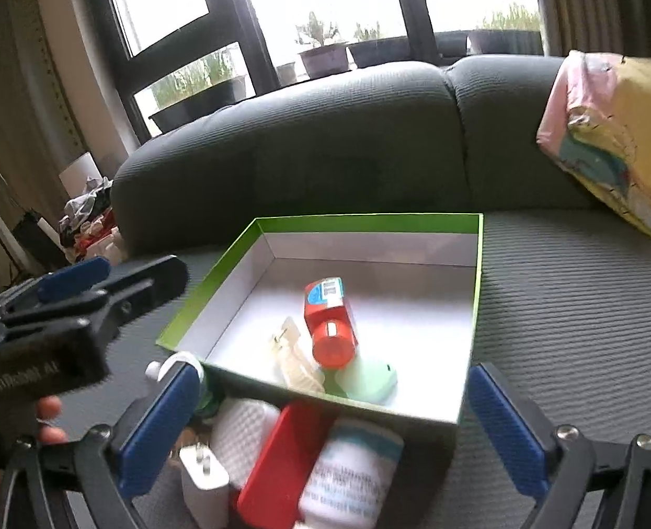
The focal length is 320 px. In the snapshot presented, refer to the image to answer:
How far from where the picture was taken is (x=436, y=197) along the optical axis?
47.1 centimetres

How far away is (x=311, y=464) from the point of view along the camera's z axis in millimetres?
192

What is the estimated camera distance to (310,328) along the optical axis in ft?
0.889

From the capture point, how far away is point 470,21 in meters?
0.815

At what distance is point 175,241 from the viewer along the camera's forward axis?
2.088 ft

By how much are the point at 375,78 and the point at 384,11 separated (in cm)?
71.7

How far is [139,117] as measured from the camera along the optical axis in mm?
1210

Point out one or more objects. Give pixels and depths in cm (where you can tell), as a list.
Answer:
- red flat box (283, 470): 17.7 cm
- white pill bottle (346, 485): 15.6 cm
- green-rimmed white cardboard box (471, 298)
- barcode label (330, 289): 29.0 cm
- white plug adapter (205, 485): 17.0 cm
- grey ribbed sofa seat (596, 339): 21.3 cm

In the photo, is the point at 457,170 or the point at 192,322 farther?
the point at 457,170

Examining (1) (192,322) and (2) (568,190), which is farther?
(2) (568,190)

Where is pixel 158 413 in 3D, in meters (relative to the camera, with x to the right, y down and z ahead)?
(-0.050, 0.044, 0.079)

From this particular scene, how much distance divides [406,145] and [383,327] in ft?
0.952

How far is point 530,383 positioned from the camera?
21.1 centimetres

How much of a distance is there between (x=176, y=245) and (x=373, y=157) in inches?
17.49

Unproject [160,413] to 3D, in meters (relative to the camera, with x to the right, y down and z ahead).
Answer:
(-0.050, 0.044, 0.080)

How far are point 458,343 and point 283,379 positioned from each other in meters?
0.156

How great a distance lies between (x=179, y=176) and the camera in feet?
1.891

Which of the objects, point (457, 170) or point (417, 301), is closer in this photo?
point (417, 301)
